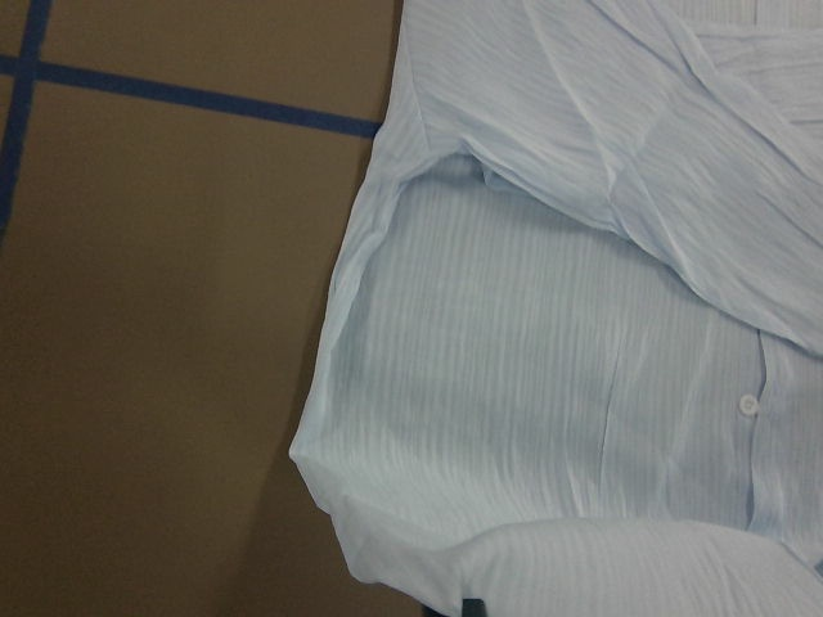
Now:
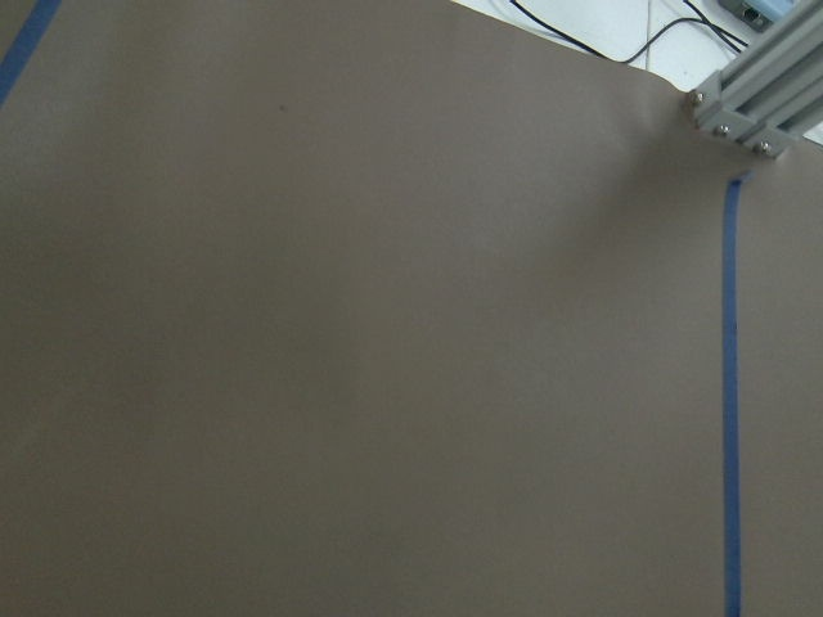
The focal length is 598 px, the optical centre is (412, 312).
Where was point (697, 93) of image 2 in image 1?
out of view
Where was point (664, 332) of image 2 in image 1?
out of view
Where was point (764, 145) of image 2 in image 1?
out of view
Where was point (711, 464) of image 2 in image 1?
out of view
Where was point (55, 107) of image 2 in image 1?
out of view
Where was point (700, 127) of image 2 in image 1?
out of view
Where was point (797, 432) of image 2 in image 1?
out of view
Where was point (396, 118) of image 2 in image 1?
out of view
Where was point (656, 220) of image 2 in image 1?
out of view
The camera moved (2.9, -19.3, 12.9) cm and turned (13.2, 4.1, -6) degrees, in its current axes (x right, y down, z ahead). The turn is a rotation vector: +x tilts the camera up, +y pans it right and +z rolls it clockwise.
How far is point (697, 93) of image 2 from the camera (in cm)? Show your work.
Match in image 1: out of view, so can't triangulate
Depth by eye ≈ 38.5 cm
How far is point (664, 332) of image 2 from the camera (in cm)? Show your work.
Match in image 1: out of view, so can't triangulate
Depth by eye ≈ 33.0 cm
